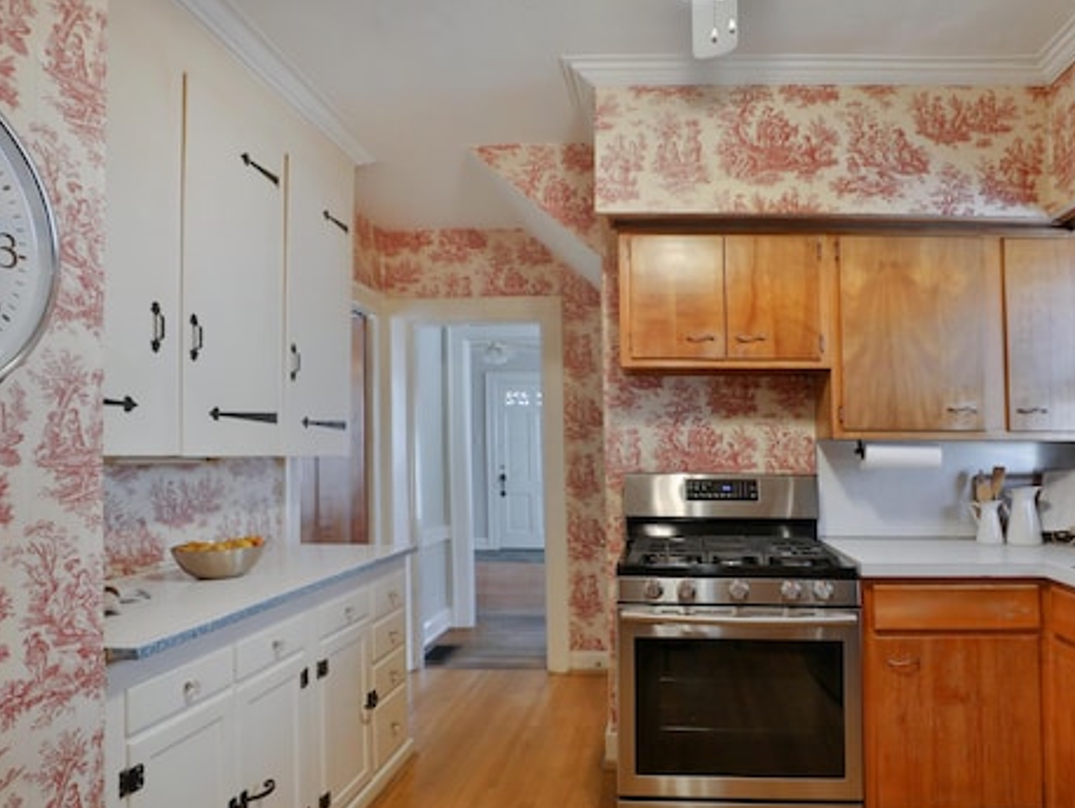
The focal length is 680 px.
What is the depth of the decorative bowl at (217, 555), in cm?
196.2
